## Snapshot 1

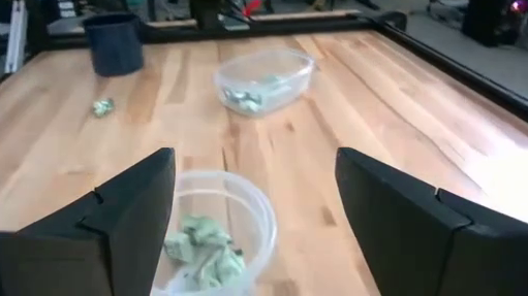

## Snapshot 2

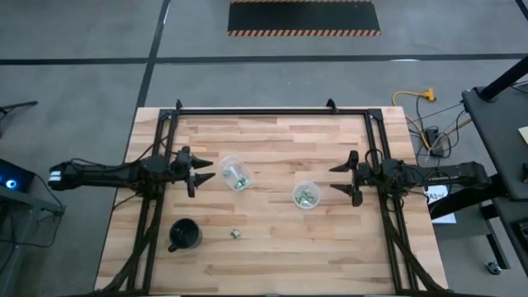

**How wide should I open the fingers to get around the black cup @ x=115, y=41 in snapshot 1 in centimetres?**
8.1

